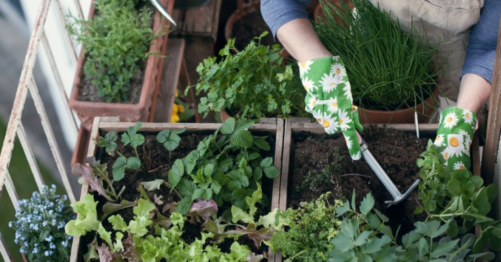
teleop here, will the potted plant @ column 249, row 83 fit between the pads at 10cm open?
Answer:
No.
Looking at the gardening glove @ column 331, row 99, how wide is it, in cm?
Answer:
9.1cm.
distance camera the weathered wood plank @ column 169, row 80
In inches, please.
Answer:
88.8in.
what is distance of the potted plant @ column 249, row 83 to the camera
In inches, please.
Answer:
69.6in.
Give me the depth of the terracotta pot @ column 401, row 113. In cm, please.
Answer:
174.0cm.
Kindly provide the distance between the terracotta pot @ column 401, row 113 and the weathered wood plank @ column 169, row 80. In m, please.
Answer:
0.745m.
